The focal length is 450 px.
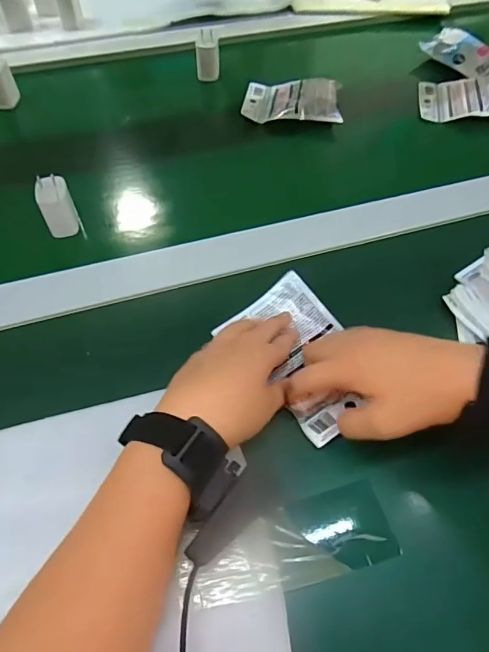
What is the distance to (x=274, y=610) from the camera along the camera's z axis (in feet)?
0.918

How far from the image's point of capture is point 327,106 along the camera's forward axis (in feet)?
1.909

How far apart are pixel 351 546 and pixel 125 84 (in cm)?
71.1

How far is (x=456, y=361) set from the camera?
290 millimetres

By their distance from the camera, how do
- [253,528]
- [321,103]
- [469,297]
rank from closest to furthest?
[253,528] → [469,297] → [321,103]

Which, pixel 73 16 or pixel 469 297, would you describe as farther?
pixel 73 16

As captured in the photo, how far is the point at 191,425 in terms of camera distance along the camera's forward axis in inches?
10.61

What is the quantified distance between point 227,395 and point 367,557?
0.150 m

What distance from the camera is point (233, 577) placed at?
0.956ft

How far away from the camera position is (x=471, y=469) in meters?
0.366

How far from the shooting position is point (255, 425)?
0.311 meters

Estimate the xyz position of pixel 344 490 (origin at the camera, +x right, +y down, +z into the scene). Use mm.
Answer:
(74, 122, 335)

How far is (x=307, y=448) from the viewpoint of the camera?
349 millimetres

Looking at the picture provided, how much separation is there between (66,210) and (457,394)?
1.319 ft

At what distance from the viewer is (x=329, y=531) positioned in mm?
321

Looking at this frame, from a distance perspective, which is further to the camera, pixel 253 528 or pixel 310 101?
pixel 310 101

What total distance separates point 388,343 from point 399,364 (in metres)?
0.024

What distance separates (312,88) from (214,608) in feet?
1.981

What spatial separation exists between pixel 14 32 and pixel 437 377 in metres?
0.772

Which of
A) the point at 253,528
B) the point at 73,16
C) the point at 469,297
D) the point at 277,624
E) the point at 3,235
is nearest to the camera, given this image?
the point at 277,624

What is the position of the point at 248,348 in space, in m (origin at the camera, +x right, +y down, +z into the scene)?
(0.003, 0.017, 0.352)

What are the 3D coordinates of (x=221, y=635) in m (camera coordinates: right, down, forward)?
(-0.014, 0.185, 0.270)

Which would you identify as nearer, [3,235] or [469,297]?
[469,297]
